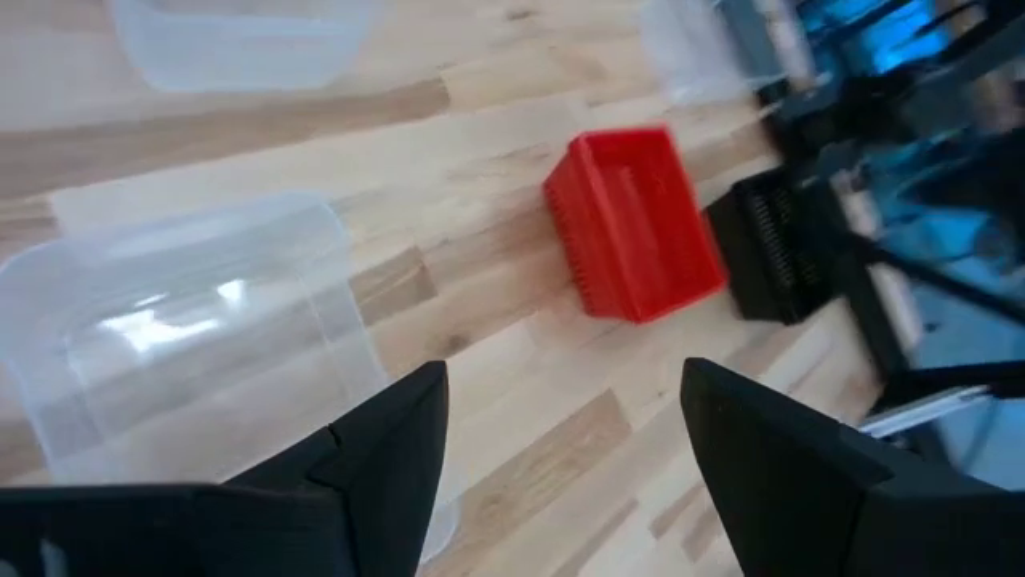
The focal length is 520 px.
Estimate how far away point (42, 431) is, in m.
0.248
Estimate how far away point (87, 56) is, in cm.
29.0
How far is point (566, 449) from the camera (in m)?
0.412
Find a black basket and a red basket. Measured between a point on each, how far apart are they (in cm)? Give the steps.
Black basket: pixel (780, 287), depth ≈ 52.0 cm
Red basket: pixel (643, 254), depth ≈ 49.4 cm
Difference across the image ≈ 14.9 cm
Depth difference = 52.0 - 49.4 = 2.6 cm
Distance = √(difference across the image² + depth difference²) = √(14.9² + 2.6²) = 15.1 cm
